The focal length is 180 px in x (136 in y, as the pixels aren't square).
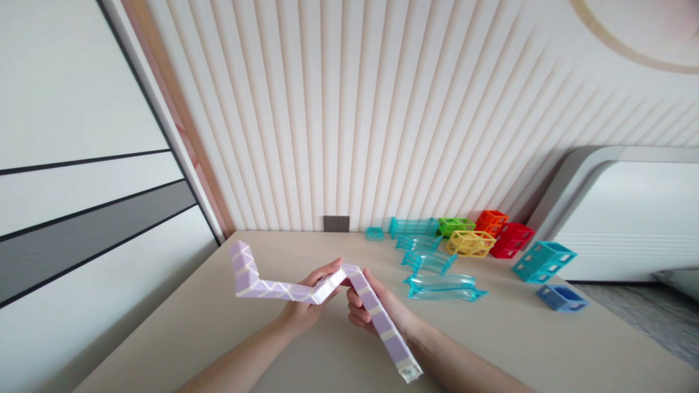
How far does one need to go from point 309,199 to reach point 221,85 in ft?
1.36

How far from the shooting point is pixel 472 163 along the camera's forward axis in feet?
1.64

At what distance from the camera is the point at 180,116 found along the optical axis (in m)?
0.40

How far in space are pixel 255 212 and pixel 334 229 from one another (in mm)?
281

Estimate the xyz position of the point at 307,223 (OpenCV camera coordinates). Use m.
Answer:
(-0.147, 0.126, 0.623)

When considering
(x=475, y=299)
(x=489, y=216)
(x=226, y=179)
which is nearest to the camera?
(x=475, y=299)

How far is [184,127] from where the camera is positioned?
0.41m

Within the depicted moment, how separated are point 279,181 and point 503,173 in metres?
0.65

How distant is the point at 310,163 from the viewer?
1.592ft

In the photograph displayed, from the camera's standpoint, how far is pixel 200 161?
472 mm

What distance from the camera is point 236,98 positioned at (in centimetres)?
37.3

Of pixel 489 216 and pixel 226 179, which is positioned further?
pixel 489 216

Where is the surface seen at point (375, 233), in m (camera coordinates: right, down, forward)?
(0.086, 0.165, 0.615)

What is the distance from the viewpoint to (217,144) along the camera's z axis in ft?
1.45

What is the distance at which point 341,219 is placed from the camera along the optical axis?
2.001 ft

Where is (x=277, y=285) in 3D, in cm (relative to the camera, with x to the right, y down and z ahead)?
(-10.1, 16.5, 25.3)

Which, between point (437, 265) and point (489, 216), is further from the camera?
point (489, 216)

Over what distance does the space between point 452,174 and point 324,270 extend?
0.47 m

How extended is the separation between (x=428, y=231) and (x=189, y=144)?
80.3 cm

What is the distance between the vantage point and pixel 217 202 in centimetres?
56.5

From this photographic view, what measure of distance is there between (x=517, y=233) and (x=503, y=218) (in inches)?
3.56

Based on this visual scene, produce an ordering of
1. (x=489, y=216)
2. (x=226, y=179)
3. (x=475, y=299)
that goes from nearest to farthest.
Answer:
1. (x=475, y=299)
2. (x=226, y=179)
3. (x=489, y=216)
